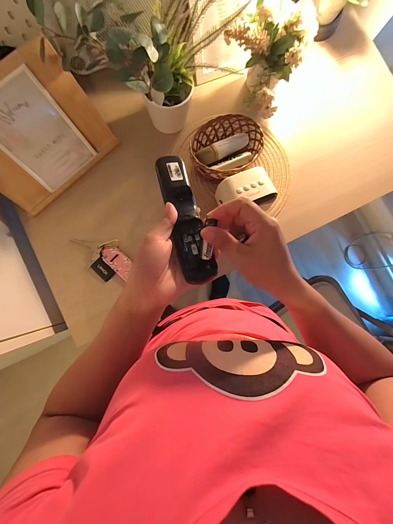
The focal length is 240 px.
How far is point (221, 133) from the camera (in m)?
0.491
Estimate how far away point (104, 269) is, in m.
0.517
